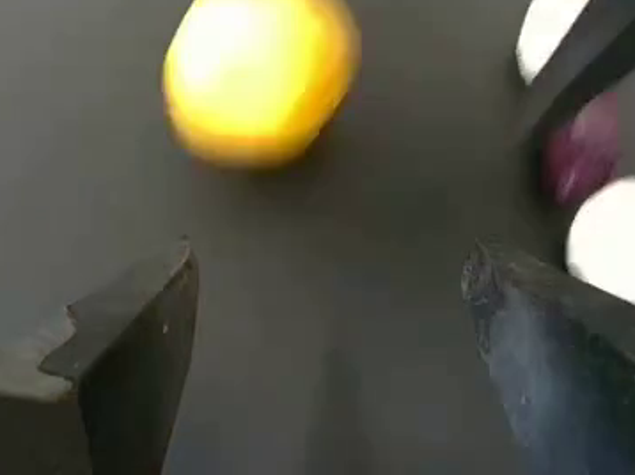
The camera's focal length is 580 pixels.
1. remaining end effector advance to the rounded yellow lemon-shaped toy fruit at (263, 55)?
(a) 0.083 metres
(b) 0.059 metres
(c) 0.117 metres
b
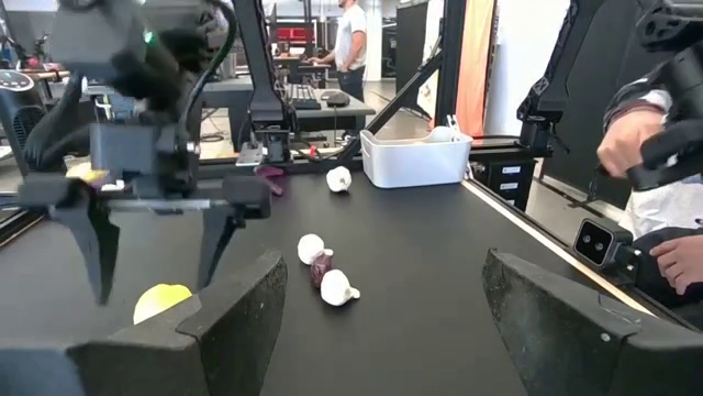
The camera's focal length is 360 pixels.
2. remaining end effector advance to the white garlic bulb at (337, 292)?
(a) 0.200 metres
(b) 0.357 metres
a
